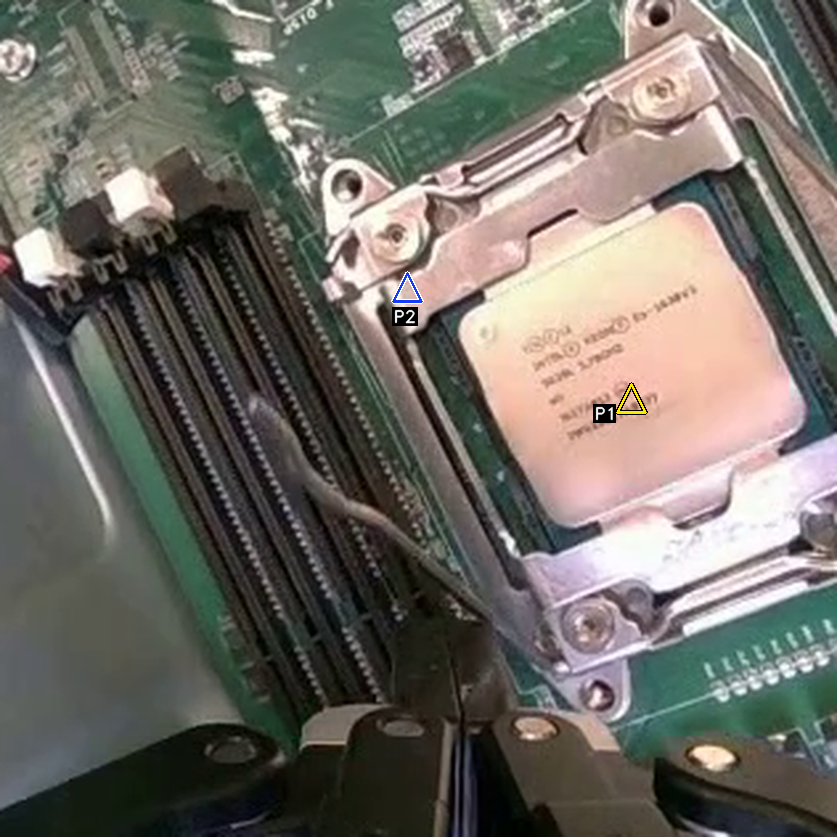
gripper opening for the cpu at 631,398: 4.3 centimetres.
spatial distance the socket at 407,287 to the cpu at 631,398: 4.0 centimetres.
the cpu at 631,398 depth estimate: 15.9 centimetres.
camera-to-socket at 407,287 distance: 16.9 centimetres.
